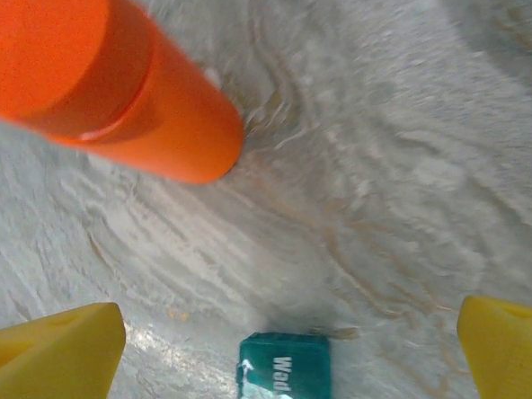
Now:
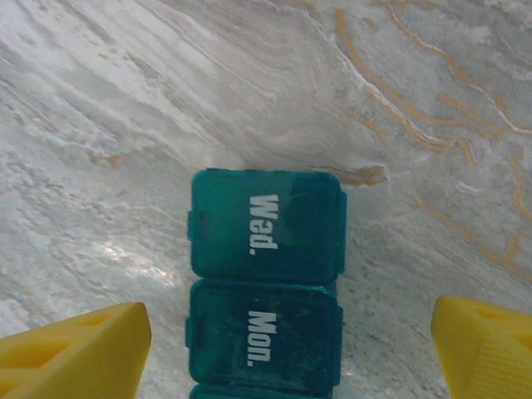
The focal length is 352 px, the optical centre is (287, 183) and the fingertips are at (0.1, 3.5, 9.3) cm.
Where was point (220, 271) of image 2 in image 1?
out of view
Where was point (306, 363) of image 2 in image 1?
out of view
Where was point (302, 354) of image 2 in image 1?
out of view
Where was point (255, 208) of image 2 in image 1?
[277, 364]
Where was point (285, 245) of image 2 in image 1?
[295, 390]
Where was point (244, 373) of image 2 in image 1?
out of view
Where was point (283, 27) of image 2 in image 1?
[293, 237]
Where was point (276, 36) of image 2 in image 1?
[288, 242]
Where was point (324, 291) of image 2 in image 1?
out of view
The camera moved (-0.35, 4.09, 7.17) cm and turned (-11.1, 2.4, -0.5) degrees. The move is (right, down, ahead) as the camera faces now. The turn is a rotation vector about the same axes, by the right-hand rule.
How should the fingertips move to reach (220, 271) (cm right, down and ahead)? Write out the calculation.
Same point in image 1: out of view, so can't triangulate
Depth ≈ 9.2 cm
Right of the camera = (x - centre x) * depth / focal length = (220 - 287) * 9.2 / 352 = -1.8 cm
Down from the camera = (y - centre y) * depth / focal length = (271 - 183) * 9.2 / 352 = 2.3 cm
From the fingertips = (right, down, depth) - fingertips = (-1.8, 2.3, 9.2) - (0.1, 3.5, 9.3) = (-1.9, -1.2, -0.1) cm
Between the fingers? maybe
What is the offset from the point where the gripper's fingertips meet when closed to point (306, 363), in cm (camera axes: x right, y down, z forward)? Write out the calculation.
Same point in image 1: out of view, so can't triangulate
Depth ≈ 8.8 cm
Right of the camera = (x - centre x) * depth / focal length = (306 - 287) * 8.8 / 352 = 0.5 cm
Down from the camera = (y - centre y) * depth / focal length = (363 - 183) * 8.8 / 352 = 4.5 cm
From the fingertips = (right, down, depth) - fingertips = (0.5, 4.5, 8.8) - (0.1, 3.5, 9.3) = (0.4, 1.0, -0.5) cm
Between the fingers? yes
